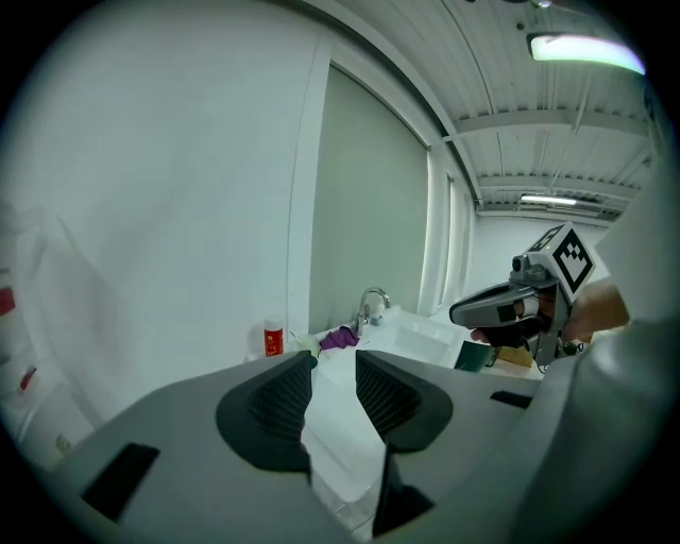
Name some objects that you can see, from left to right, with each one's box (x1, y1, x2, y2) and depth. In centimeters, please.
1. red bottle: [264, 318, 284, 357], 43.6 cm
2. purple cloth: [320, 326, 359, 350], 66.9 cm
3. silver faucet: [353, 287, 390, 337], 74.6 cm

